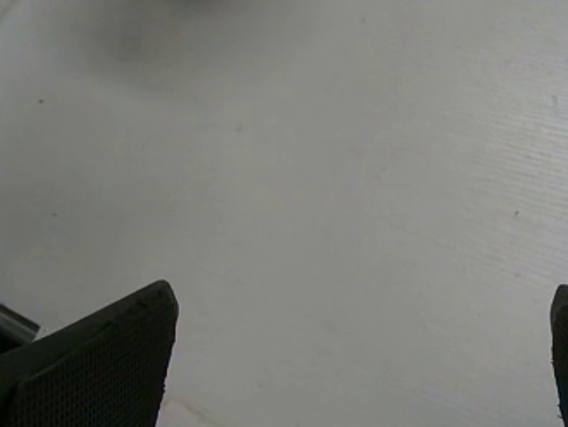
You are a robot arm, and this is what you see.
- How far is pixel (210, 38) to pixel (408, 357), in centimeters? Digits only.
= 30.3
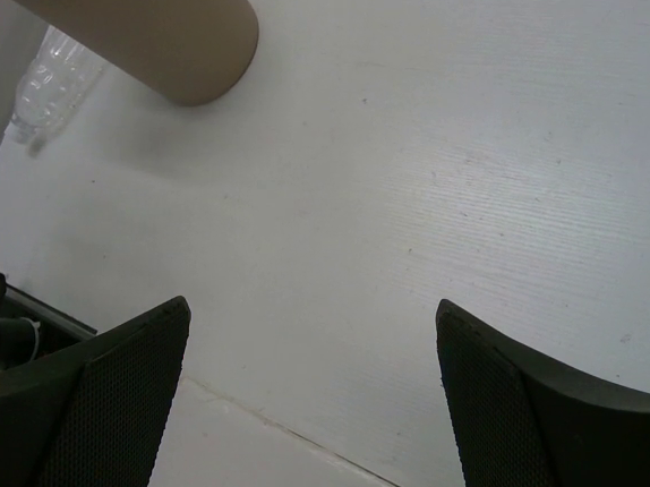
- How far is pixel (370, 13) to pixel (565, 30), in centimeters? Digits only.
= 19.7
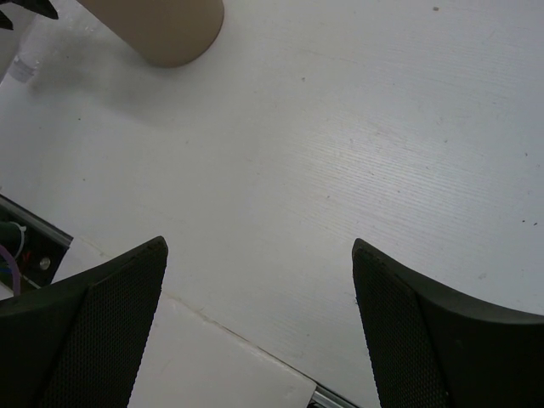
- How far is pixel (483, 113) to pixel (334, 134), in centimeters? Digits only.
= 16.9
